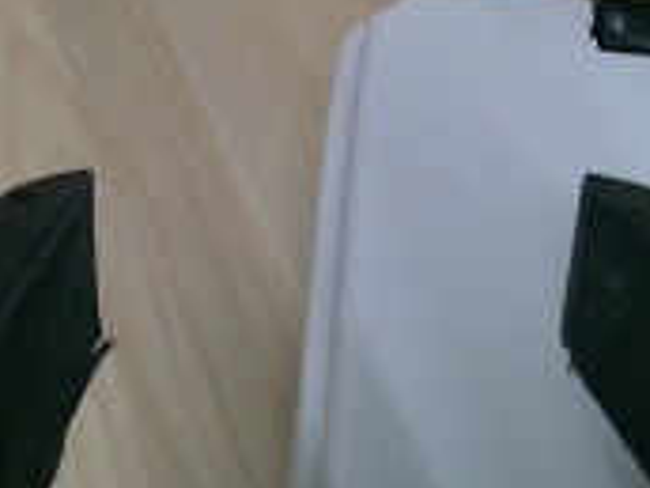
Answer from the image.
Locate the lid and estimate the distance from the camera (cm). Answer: 508,281, 15.7cm
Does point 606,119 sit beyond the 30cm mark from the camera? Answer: Nope.
